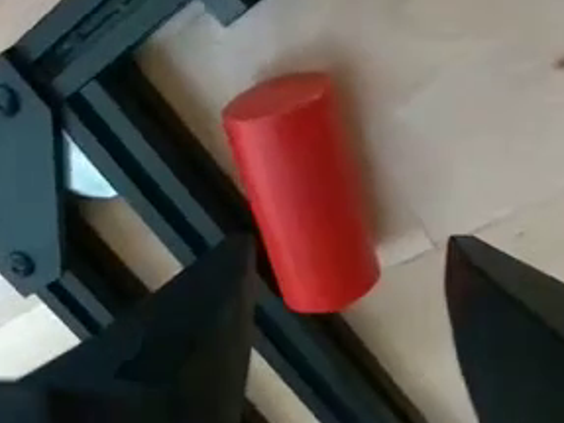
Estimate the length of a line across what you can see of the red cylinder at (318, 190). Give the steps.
Actual size ≈ 2.8 cm
Opposite edges: (254, 210), (357, 178)
Apparent size = √((357 − 254)² + (210 − 178)²) = 108 px
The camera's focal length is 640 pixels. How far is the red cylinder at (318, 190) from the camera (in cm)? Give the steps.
Distance from the camera = focal length × actual size ÷ apparent size = 640 × 2.8 ÷ 108 = 16.6 cm
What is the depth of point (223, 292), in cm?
8.1
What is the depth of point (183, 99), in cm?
18.7
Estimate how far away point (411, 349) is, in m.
0.210
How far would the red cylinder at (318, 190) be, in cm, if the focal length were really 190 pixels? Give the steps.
Distance from the camera = focal length × actual size ÷ apparent size = 190 × 2.8 ÷ 108 = 4.9 cm
